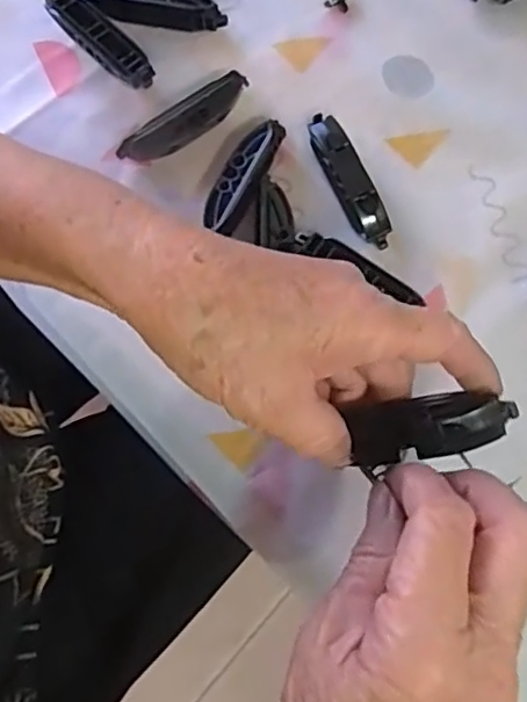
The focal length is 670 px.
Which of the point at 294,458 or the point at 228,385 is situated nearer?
the point at 228,385

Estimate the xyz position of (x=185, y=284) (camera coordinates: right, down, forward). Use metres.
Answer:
(-0.025, -0.023, 0.221)

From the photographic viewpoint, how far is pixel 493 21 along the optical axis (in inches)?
14.65

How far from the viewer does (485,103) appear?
0.368 meters

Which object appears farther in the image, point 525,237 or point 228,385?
point 525,237

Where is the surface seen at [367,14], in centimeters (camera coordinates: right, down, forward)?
(6.3, -20.5, 37.3)

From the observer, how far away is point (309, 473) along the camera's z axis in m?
0.349

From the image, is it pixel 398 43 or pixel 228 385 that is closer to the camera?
pixel 228 385

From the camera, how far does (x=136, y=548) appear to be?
0.445 metres

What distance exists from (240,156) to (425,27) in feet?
0.467

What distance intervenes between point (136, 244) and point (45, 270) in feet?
0.134

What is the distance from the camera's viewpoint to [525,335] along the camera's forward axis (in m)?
0.362

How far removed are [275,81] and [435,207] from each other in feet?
0.389

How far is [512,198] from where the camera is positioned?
1.188 feet

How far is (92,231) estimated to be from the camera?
22.2 cm

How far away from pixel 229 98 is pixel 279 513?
0.223m

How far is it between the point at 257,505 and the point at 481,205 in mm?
202

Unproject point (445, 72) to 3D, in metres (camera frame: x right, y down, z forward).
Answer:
(0.109, -0.167, 0.370)

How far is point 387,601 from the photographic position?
219 mm

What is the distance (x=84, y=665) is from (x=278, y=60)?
14.24 inches

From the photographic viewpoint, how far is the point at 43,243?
22.8cm
